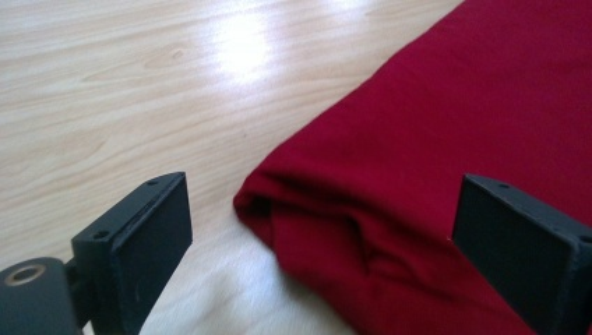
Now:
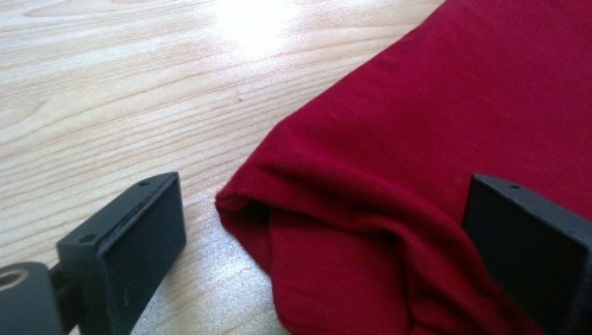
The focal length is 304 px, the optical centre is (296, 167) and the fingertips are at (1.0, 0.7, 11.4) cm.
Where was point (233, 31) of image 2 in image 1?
[237, 85]
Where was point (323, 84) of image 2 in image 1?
[304, 121]
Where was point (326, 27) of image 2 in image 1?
[305, 79]
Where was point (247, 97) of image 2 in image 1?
[250, 132]
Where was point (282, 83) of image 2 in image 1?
[275, 121]
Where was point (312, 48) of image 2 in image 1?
[295, 95]
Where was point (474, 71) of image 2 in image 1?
[409, 106]
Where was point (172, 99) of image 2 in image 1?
[196, 137]
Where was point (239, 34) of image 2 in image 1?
[241, 87]
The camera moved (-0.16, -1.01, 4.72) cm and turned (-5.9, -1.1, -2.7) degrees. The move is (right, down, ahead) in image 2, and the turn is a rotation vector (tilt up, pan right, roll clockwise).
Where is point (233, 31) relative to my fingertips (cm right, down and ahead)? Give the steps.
Same point in image 1: (237, 85)
Lens distortion: small
Corrected for the turn = (237, 85) rotated by (5.9, 1.1, 2.7) degrees = (246, 48)
Parallax in y = 48 - 31 = 17 px
Pixels from centre = 48 - 167 = -119 px
Depth = (focal length × move down - pixels from centre × move ahead) / parallax = (304 × (-1.01) - (-119) × 4.72) / 17 = (-307.04 - (-561.68)) / 17 = 254.64 / 17 = 15.0 cm
Right of the camera = (x - centre x) × depth / focal length = (233 - 296) × 15.0 / 304 = -3.1 cm
Down from the camera = (y - centre y) × depth / focal length = (31 - 167) × 15.0 / 304 = -6.7 cm
From the fingertips = (right, down, depth) - fingertips = (-3.1, -6.7, 15.0) - (1.0, 0.7, 11.4) = (-4.1, -7.4, 3.6) cm
Between the fingers? no
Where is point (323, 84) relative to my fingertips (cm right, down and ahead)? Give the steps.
Same point in image 1: (304, 121)
Lens distortion: small
Corrected for the turn = (304, 121) rotated by (5.9, 1.1, 2.7) degrees = (313, 89)
Parallax in x = 313 - 323 = -10 px
Pixels from centre = 313 - 296 = 17 px
Depth = (focal length × move right - pixels from centre × move ahead) / parallax = (304 × (-0.16) - 17 × 4.72) / (-10) = (-48.64 - 80.24) / (-10) = -128.88 / (-10) = 12.9 cm
Right of the camera = (x - centre x) × depth / focal length = (323 - 296) × 12.9 / 304 = 1.1 cm
Down from the camera = (y - centre y) × depth / focal length = (84 - 167) × 12.9 / 304 = -3.5 cm
From the fingertips = (right, down, depth) - fingertips = (1.1, -3.5, 12.9) - (1.0, 0.7, 11.4) = (0.1, -4.2, 1.5) cm
Between the fingers? no
